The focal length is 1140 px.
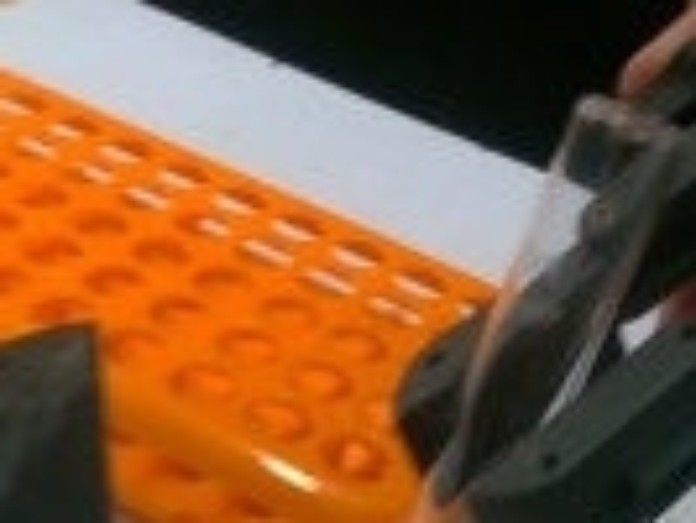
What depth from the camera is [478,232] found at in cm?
49.4

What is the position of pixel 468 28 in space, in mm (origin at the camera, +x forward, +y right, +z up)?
(1194, 125, 237)

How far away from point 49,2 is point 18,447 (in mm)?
579

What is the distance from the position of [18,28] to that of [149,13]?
76 millimetres

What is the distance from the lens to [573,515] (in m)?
0.144

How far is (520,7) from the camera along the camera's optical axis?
3.785 ft

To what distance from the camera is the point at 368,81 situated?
128.6 centimetres

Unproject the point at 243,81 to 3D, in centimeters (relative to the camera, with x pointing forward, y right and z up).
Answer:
(58.0, -5.1, 8.9)

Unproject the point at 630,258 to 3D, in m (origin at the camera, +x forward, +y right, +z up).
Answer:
(0.153, 0.038, 0.000)

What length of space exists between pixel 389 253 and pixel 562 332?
214mm

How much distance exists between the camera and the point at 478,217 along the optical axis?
506 mm

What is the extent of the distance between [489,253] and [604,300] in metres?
0.325

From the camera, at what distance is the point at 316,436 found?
28.4 centimetres

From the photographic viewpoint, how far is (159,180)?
0.382 metres

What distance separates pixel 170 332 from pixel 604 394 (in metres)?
0.181

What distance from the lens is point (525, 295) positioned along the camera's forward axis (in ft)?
0.508

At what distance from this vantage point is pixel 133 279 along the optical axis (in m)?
0.332
